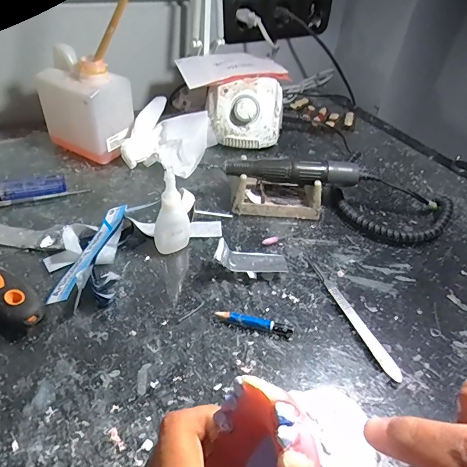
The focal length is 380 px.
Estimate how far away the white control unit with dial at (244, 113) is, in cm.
53.1
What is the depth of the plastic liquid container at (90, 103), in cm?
46.3
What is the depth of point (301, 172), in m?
0.41
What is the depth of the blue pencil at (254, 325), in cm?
31.0
